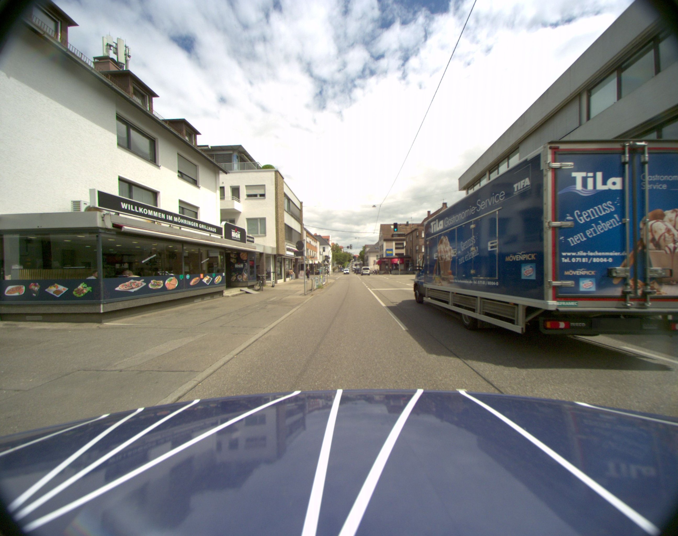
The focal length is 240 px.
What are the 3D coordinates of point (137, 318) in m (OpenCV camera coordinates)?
(-6.63, 1.57, 7.77)

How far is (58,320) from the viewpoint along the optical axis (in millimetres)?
6654

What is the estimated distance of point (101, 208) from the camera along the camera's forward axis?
6620mm

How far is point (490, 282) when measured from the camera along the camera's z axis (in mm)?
4609

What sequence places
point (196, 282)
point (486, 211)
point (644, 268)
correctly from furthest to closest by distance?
point (196, 282), point (486, 211), point (644, 268)

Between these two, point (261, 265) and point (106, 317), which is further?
point (261, 265)

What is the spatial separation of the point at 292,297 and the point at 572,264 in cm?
1238

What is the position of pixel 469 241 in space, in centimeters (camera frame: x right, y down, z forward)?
(291, -66, 534)

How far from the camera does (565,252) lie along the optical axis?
9.92 feet

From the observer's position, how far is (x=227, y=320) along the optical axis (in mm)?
7779

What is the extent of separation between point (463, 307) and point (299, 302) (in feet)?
25.9

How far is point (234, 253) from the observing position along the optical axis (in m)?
15.6

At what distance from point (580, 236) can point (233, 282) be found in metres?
16.4

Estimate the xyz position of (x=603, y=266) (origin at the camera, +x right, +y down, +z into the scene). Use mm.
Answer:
(2840, -43, 2569)

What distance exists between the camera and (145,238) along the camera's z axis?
24.7 feet

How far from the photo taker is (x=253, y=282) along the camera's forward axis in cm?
1650

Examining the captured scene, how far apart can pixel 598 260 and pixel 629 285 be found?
1.17 ft

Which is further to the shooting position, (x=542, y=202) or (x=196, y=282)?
(x=196, y=282)

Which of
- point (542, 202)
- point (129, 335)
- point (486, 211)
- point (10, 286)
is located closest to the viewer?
point (542, 202)

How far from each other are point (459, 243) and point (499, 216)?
1588mm

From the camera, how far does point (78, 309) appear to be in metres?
6.46

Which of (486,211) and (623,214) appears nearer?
(623,214)

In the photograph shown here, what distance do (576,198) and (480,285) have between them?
242cm
